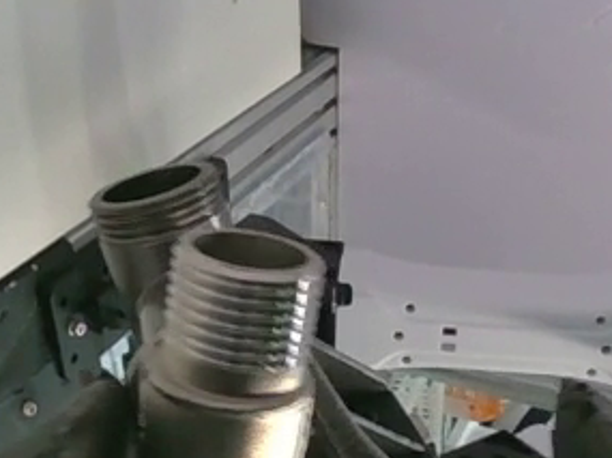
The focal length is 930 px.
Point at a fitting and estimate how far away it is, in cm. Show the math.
Location: (226, 370)
Edges: (140, 416), (309, 437)
Apparent size = sqrt((309 - 140)**2 + (437 - 416)**2) = 170 px
True size ~ 2.4 cm
Depth = focal length * true size / apparent size = 930 * 2.4 / 170 = 13.1 cm
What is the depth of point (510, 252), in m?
0.87
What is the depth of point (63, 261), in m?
0.54
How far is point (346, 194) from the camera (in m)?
0.91
